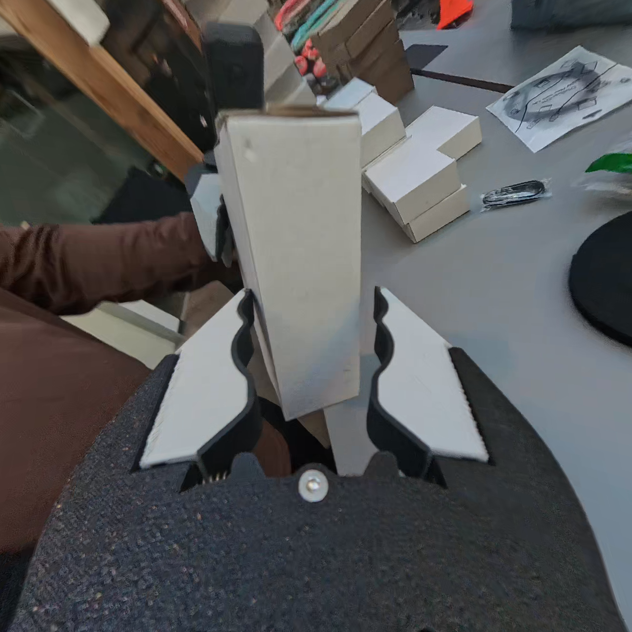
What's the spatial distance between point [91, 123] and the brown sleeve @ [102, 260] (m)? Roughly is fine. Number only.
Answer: 4.2
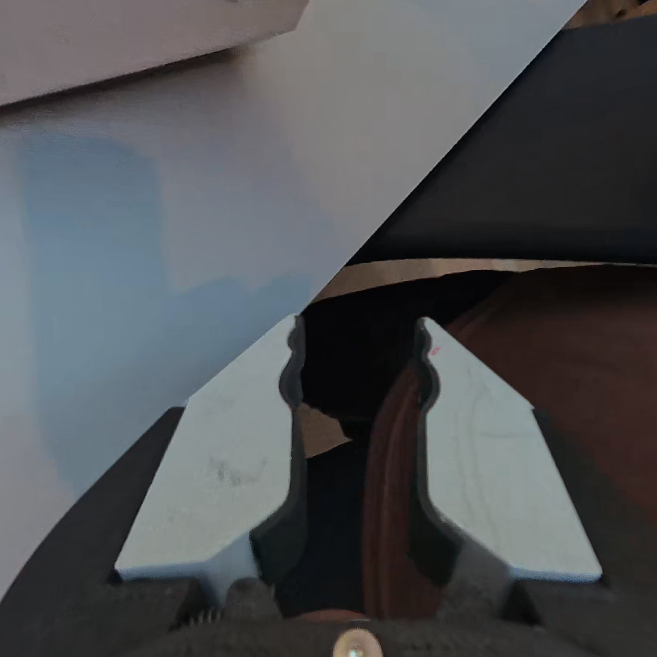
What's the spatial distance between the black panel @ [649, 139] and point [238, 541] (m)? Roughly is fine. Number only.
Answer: 0.4
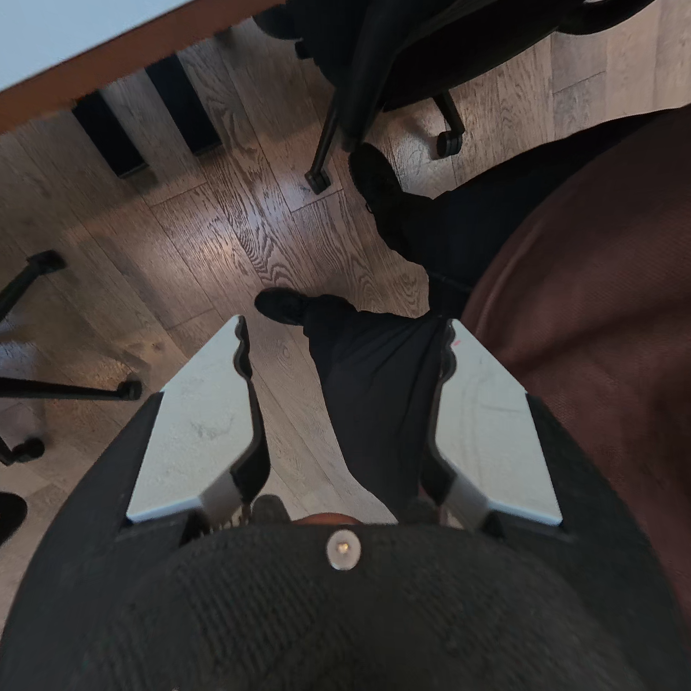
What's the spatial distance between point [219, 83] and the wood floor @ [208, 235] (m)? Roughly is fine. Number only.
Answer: 0.3
